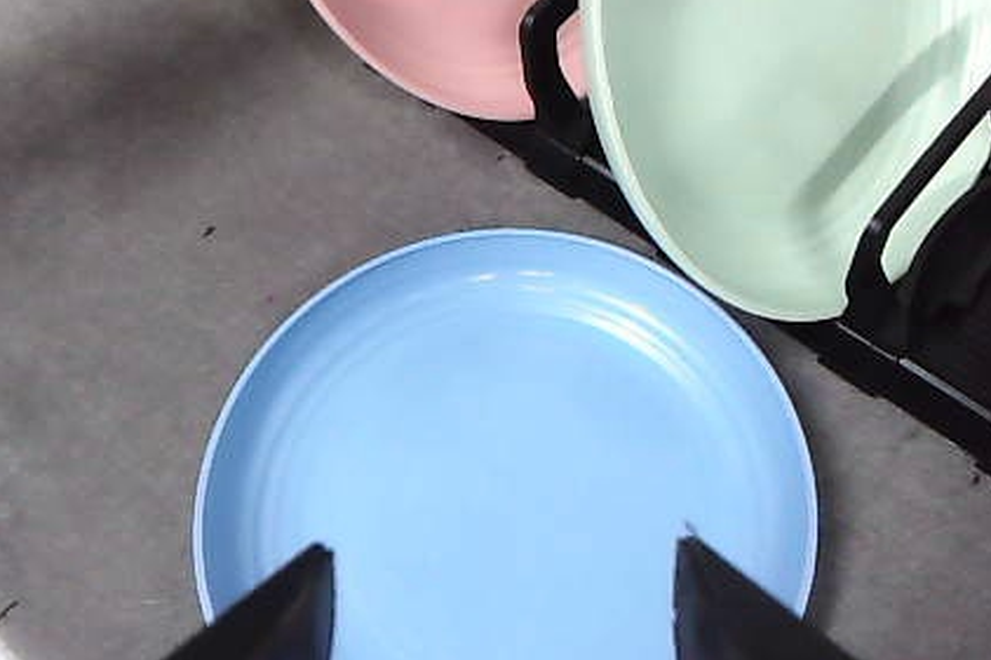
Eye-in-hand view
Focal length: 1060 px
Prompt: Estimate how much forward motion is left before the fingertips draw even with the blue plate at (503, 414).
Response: 23.6 centimeters more.

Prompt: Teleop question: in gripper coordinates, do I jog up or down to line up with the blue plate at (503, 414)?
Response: Move down.

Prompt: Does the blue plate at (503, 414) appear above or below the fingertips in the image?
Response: In the image, the blue plate at (503, 414) is above the fingertips.

